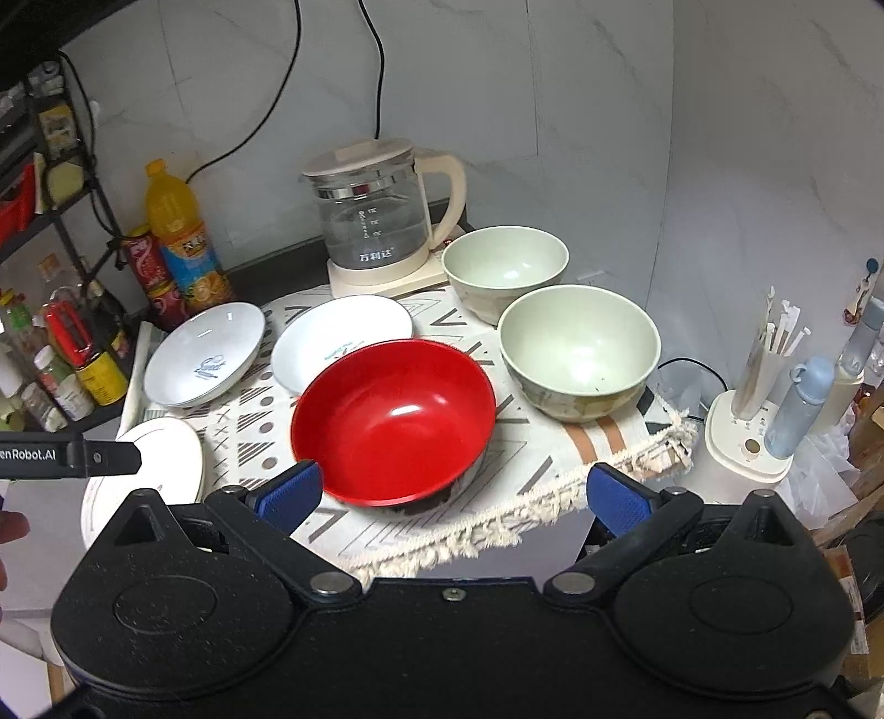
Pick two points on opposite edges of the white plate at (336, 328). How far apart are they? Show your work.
Physical span ~ 17.5 cm
Edges: (272, 369), (398, 303)
Span in pixels = sqrt((398 - 272)**2 + (369 - 303)**2) = 142 px
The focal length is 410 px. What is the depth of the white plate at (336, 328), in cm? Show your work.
Depth = focal length * physical span / span in pixels = 410 * 17.5 / 142 = 50.5 cm
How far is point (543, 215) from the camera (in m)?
0.82
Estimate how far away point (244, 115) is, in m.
0.49
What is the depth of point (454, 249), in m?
0.52
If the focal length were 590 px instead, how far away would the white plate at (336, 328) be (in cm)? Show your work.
Depth = focal length * physical span / span in pixels = 590 * 17.5 / 142 = 72.7 cm
